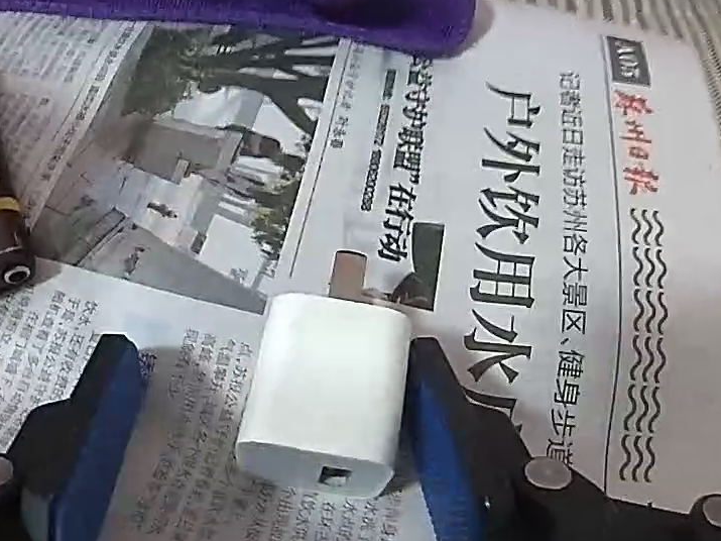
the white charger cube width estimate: 2.5 cm
